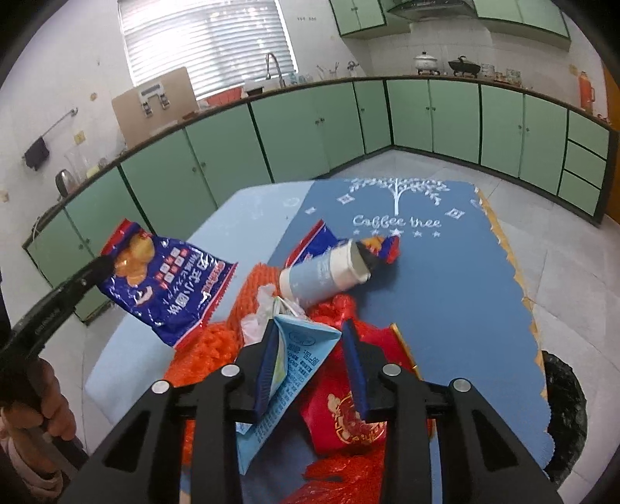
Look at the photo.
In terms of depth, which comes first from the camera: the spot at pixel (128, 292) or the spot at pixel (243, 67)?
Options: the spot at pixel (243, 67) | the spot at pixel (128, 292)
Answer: the spot at pixel (128, 292)
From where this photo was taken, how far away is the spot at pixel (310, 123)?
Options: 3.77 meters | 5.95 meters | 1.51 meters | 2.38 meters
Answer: 1.51 meters
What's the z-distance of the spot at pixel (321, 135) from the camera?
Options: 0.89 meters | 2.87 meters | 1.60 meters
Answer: 1.60 meters
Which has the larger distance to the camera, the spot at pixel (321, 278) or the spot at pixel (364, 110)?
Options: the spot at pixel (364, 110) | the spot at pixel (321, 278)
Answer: the spot at pixel (364, 110)
